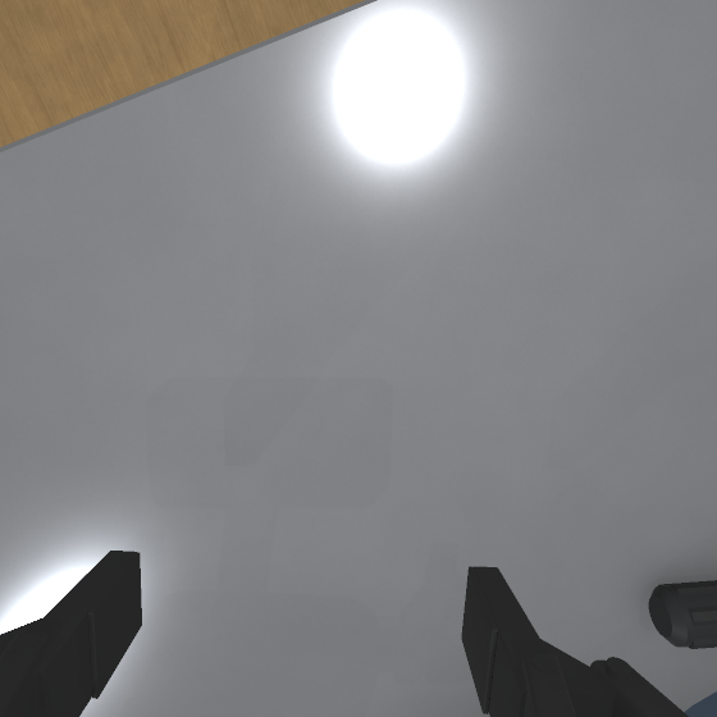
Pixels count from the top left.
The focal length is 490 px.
I want to know how far the spot at pixel column 602, row 40 is from the camera.
Answer:
13.5 cm.
need distance the spot at pixel column 663, row 487 to the spot at pixel column 222, row 287
Answer:
16.1 cm.
The spot at pixel column 663, row 487 is how far from the camera?
Answer:
16.6 cm.
please estimate depth for the spot at pixel column 87, row 570
Answer:
16.7 cm.
What distance separates the spot at pixel column 91, row 428 from the camera?
Answer:
15.6 cm.
